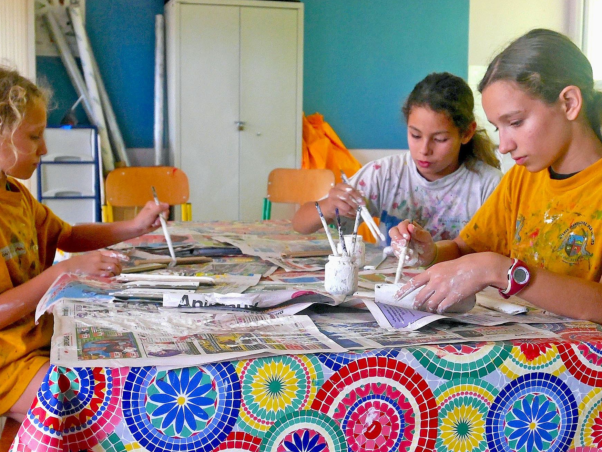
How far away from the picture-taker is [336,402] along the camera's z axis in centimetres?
100

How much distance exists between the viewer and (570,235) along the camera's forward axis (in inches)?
62.4

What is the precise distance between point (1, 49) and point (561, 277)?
478 cm

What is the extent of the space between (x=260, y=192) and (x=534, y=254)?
13.4ft

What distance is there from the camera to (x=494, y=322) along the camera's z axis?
1196 mm

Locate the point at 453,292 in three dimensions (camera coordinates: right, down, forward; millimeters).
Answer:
(239, 104, 1212)

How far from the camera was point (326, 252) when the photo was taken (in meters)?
2.05

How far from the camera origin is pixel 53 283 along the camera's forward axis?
5.03ft

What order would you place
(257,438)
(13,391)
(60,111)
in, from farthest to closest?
(60,111), (13,391), (257,438)

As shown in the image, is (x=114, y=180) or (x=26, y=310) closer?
(x=26, y=310)

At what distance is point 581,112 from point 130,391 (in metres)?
1.08

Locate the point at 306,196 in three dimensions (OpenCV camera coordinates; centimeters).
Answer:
(3, -14, 368)

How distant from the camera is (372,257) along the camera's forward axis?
201cm

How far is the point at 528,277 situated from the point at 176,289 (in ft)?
2.09

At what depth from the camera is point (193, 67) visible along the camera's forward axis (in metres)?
5.45

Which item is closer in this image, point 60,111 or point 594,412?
point 594,412

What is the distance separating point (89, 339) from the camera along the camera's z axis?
1075 mm

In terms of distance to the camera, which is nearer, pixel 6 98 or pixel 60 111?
pixel 6 98

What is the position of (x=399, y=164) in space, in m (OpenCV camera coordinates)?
(0.31, -0.19, 2.42)

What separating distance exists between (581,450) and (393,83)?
559 centimetres

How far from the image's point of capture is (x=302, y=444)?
98cm

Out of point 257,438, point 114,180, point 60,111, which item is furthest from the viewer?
point 60,111

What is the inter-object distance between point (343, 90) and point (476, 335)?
5.34 m
